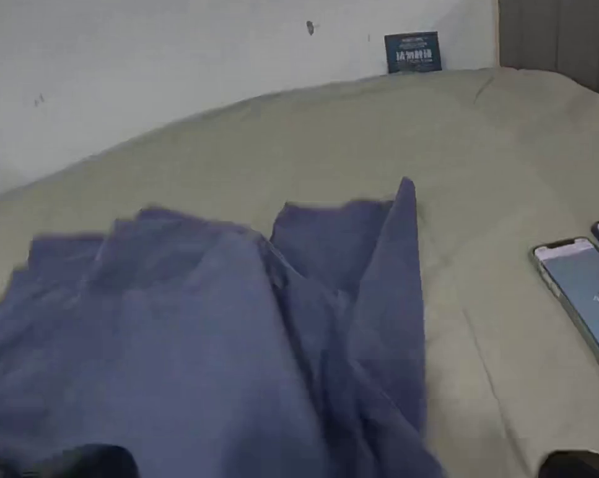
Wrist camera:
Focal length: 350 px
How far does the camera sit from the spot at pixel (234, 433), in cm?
~19.4cm.

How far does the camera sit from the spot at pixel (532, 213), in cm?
~30.5cm.

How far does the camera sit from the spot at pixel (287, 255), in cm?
~31.8cm.

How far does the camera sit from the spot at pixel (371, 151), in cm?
~48.2cm.

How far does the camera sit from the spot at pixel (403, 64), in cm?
~102.5cm.

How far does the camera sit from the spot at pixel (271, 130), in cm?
~67.4cm.

